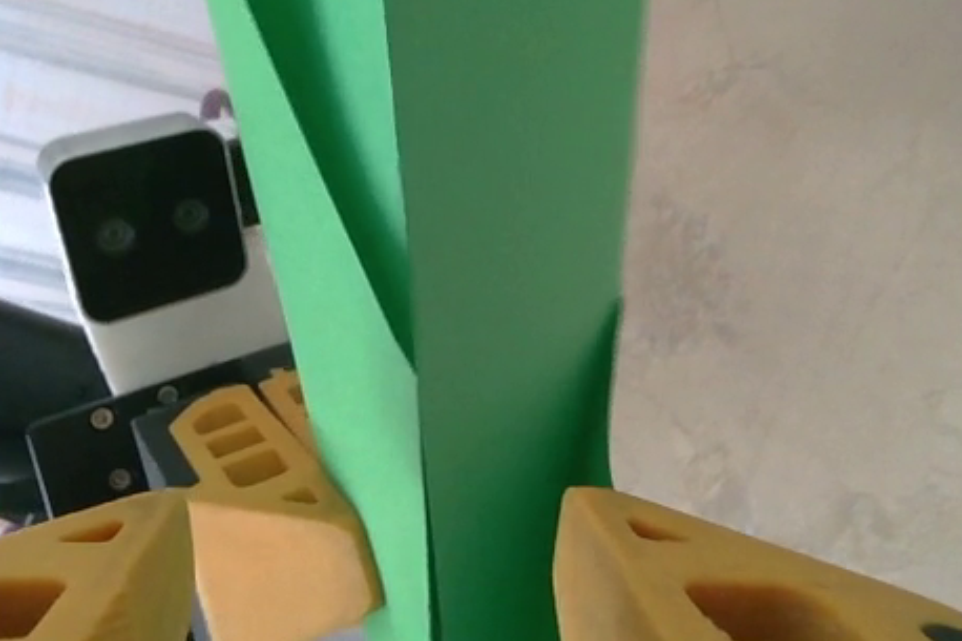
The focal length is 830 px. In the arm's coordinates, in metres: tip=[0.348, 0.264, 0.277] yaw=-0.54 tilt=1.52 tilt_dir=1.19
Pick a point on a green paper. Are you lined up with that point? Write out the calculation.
Green paper: pixel (482, 297)
Where the gripper would land if it went straight down: right of the image
Gap right in the image ≈ 0.021 m, after correcting for the viewing angle (in raw pixels, the point is left of the landing spot)
Gap up in the image ≈ 0.020 m
Image right, in the arm's axes = (cos(yaw), sin(yaw)) = (cos(-0.54), sin(-0.54)) = (0.858, -0.514)
Image up, in the arm's axes = (-sin(yaw), cos(yaw)) = (0.514, 0.858)
Move = gap right × image right + gap up × image up = 0.021 × (0.858, -0.514) + 0.020 × (0.514, 0.858) = (0.028, 0.006) m
Goal = tip + move = (0.348, 0.264) + (0.028, 0.006) = (0.376, 0.270) m
Length of the move = √(0.028² + 0.006²) = 0.029 m
Lined up (within 0.02 m)? 0.029 ≥ 0.02, so no
